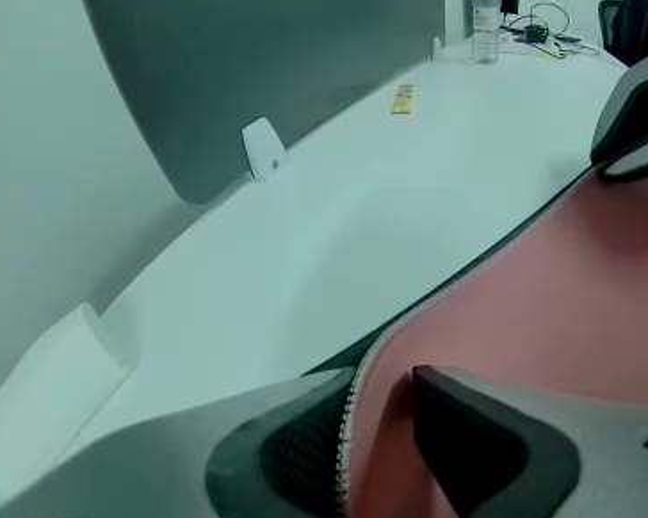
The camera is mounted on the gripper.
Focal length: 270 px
Checking: how far is pixel x=461, y=397 from my camera right now? Measure in centimetres. It's about 7.6 cm away.
Can you tell if pixel x=444, y=4 is more than 30 cm away from the camera? Yes.
How far away from the viewer does pixel x=584, y=212 sit? Measure in centimetres. About 14.0 cm from the camera.
